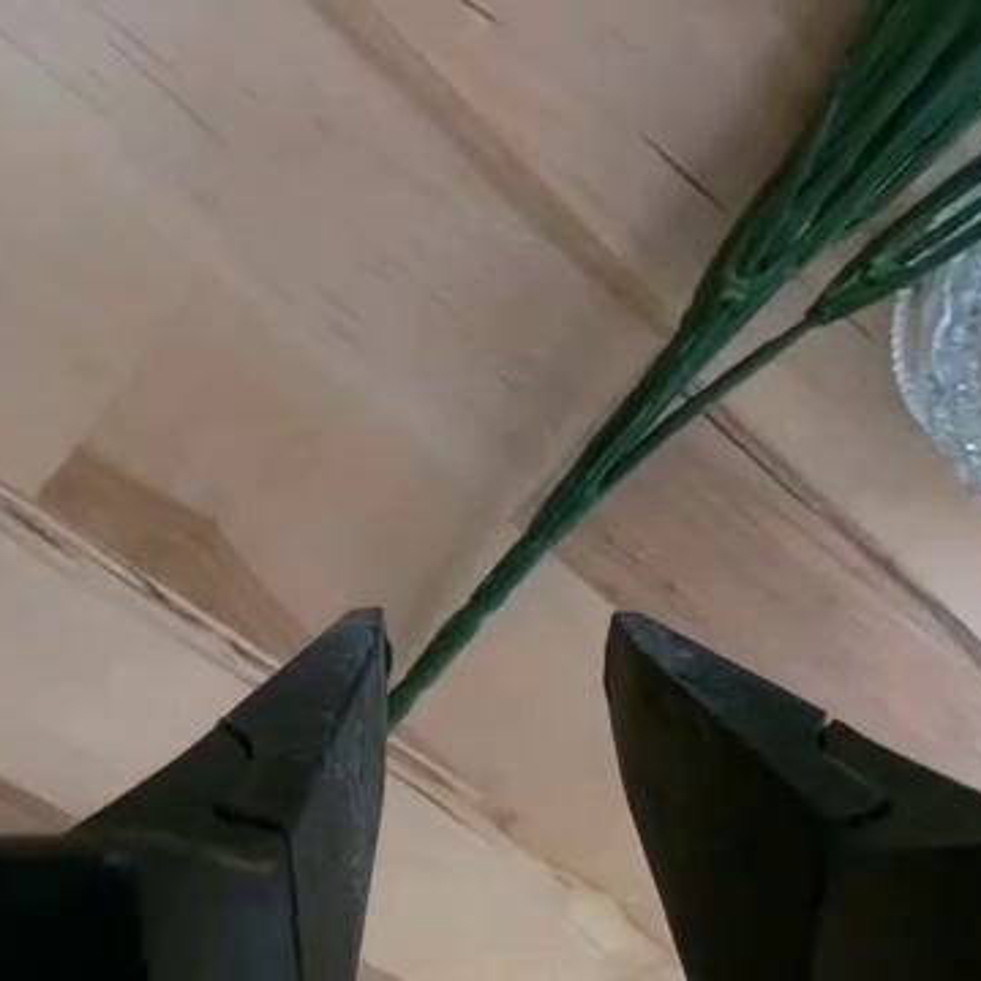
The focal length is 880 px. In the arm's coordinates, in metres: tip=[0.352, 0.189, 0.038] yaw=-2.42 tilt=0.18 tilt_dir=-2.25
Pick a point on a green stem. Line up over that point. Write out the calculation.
Green stem: at (546, 532)
Going straight down, the gripper lands at: (441, 513)
Offset right in the image ≈ 0.018 m
Offset up in the image ≈ -0.004 m
Image right, in the arm's axes = (cos(yaw), sin(yaw)) = (cos(-2.42), sin(-2.42)) = (-0.751, -0.661)
Image up, in the arm's axes = (-sin(yaw), cos(yaw)) = (0.661, -0.751)
Move = offset right × image right + offset up × image up = 0.018 × (-0.751, -0.661) + (-0.004) × (0.661, -0.751) = (-0.016, -0.009) m
New position = tip + move = (0.352, 0.189) + (-0.016, -0.009) = (0.336, 0.180) m
Length of the move = √((-0.016)² + (-0.009)²) = 0.018 m
Lined up already (within 0.02 m)? 0.018 < 0.02, so yes
